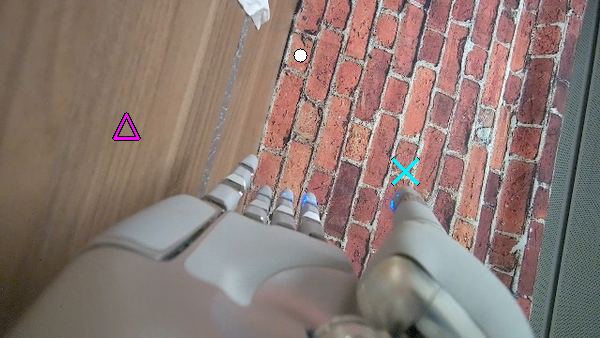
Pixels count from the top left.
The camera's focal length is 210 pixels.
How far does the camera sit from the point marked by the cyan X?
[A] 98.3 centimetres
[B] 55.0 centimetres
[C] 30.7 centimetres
[B] 55.0 centimetres
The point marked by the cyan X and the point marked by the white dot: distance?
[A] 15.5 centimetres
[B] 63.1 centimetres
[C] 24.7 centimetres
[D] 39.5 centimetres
[D] 39.5 centimetres
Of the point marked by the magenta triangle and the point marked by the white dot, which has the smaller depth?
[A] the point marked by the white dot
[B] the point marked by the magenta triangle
[B] the point marked by the magenta triangle
